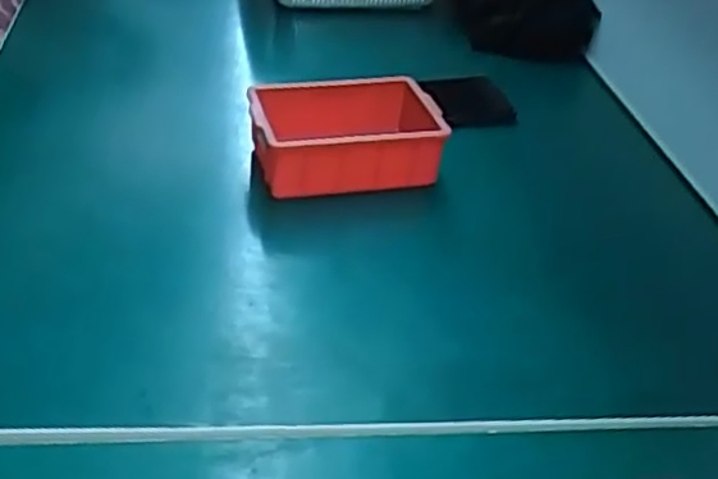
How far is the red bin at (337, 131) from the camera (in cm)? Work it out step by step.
Edge pixels: (253, 143), (450, 127)
Physical size ≈ 16.2 cm
Apparent size = sqrt((450 - 253)^2 + (143 - 127)^2) = 198 px
Focal length ≈ 810 px
Depth = focal length * physical size / apparent size = 810 * 16.2 / 198 = 66.3 cm
